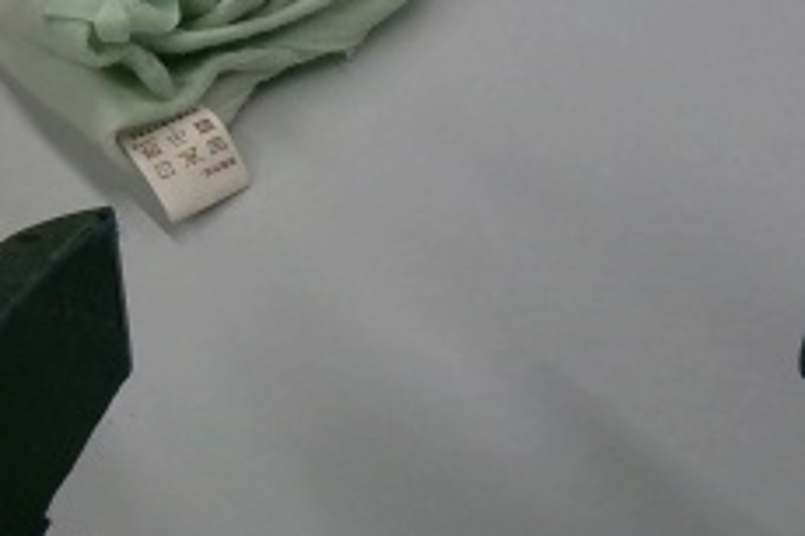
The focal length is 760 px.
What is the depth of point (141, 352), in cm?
13.7
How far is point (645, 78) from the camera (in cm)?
18.6
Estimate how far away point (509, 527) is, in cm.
11.8
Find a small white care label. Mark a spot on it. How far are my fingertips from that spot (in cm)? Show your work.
Where the fingertips would meet: pixel (457, 229), depth ≈ 11.2 cm
Small white care label: pixel (183, 155), depth ≈ 15.8 cm
Ahead = object depth - fingertip depth = 15.8 - 11.2 = 4.6 cm
Right of the fingertips ≈ -5.3 cm
Down from the fingertips ≈ -1.3 cm
Straight-line distance = sqrt(ahead^2 + right^2 + down^2) = sqrt(4.6^2 + (-5.3)^2 + (-1.3)^2) = 7.1 cm
